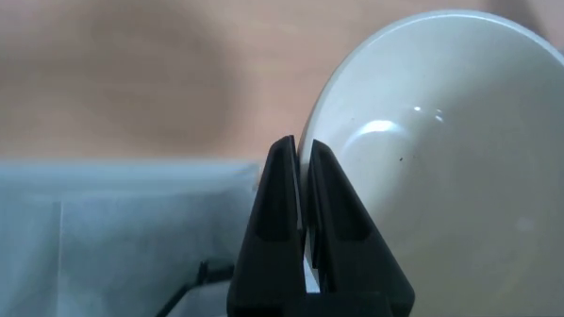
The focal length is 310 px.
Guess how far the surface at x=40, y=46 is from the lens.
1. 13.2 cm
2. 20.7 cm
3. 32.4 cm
2.
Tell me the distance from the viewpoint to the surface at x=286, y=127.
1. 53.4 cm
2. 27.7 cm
2.
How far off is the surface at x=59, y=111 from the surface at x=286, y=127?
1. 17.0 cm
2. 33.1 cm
1.
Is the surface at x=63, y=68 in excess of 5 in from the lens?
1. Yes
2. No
1.
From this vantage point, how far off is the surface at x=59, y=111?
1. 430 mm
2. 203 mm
2.
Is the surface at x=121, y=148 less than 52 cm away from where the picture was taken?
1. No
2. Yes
2.
